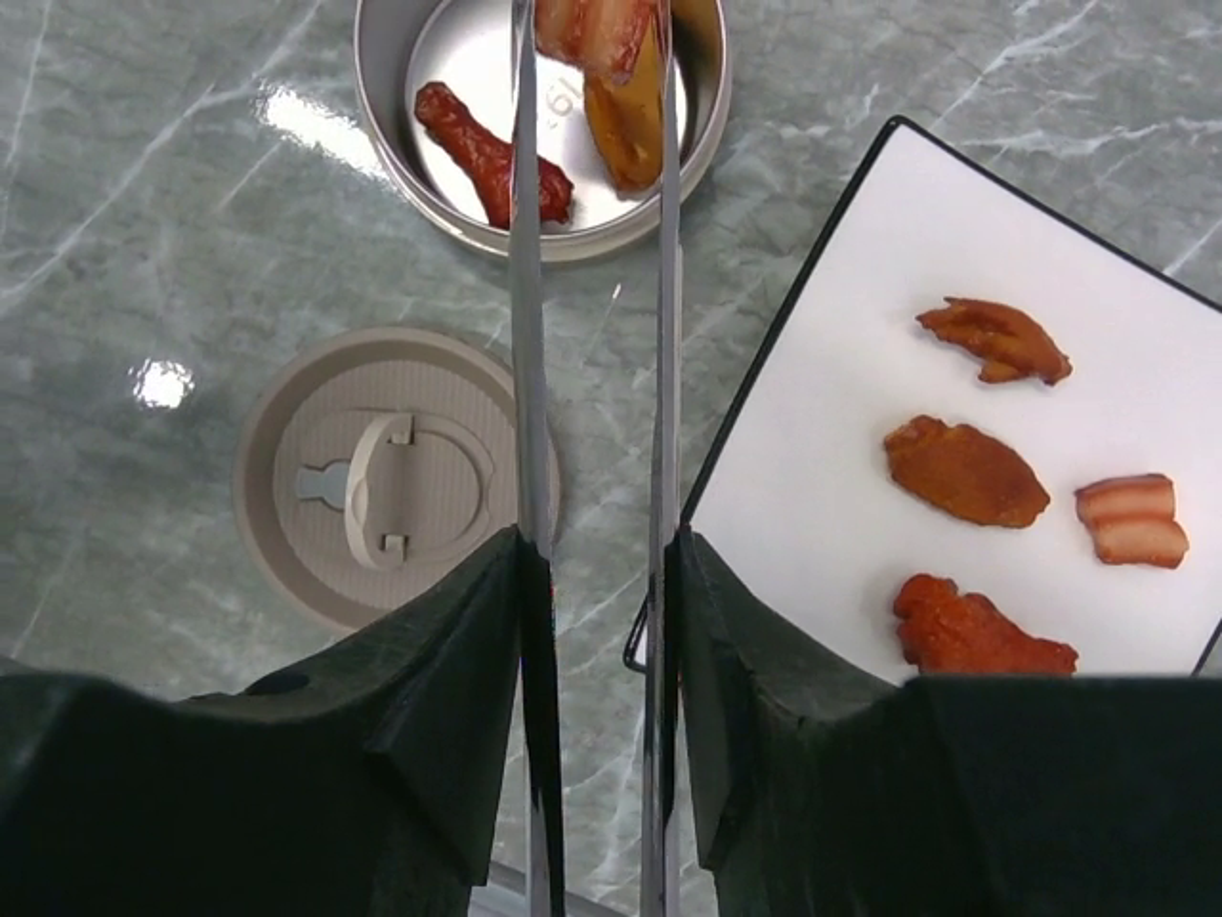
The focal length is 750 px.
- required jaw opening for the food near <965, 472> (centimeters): 3
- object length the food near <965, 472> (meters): 0.07
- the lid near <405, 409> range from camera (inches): 11
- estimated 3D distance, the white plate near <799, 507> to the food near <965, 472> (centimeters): 6
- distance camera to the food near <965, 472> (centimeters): 27
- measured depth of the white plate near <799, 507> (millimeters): 278
